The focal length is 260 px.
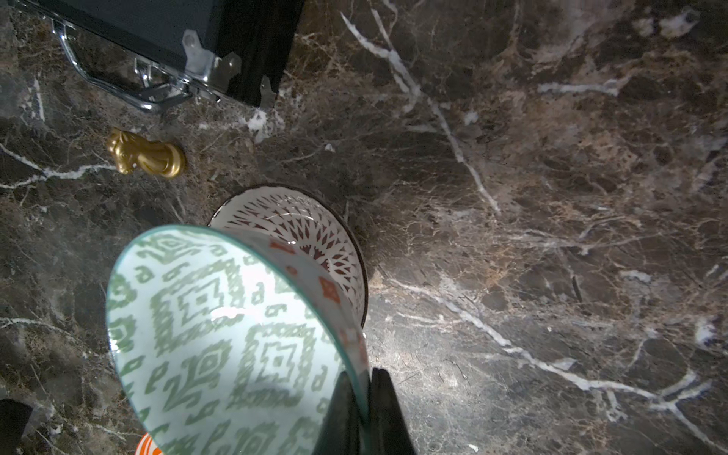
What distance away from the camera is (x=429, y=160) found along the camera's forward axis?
0.586 ft

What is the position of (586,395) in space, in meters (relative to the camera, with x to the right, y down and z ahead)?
(0.154, 0.102, 0.172)

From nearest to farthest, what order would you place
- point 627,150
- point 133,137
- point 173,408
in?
point 173,408 → point 627,150 → point 133,137

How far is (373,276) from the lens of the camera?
201 mm

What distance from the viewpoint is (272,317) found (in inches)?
5.43

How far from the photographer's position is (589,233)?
16.0 cm

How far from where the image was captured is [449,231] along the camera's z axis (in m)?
0.181

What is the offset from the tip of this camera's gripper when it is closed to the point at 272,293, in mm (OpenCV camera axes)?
(-45, -22, 35)

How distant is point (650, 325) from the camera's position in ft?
0.519

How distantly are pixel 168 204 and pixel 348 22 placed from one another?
218 mm

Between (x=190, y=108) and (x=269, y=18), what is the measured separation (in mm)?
112

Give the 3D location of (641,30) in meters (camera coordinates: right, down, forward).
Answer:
(0.156, -0.105, 0.141)

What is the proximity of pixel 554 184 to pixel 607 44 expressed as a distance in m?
0.076

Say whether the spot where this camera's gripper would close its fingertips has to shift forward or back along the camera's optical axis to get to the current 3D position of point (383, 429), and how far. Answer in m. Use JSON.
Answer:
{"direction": "back", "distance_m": 0.030}

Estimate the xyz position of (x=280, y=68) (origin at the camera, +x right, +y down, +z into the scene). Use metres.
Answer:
(-0.060, -0.115, 0.191)

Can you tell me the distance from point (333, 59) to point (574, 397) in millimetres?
279

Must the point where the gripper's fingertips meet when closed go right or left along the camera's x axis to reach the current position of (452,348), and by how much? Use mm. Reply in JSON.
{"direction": "right", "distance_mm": 68}

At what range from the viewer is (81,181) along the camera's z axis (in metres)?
0.271

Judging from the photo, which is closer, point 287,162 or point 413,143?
point 413,143

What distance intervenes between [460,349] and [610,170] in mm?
143

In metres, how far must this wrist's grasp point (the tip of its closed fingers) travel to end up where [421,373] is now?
0.127

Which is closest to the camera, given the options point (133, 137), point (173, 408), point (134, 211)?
point (173, 408)

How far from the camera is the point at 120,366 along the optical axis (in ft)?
0.363

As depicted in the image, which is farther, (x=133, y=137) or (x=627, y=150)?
(x=133, y=137)

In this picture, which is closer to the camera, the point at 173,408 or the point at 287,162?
the point at 173,408

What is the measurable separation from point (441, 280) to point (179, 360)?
0.162 meters

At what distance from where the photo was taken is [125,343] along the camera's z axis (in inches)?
4.38
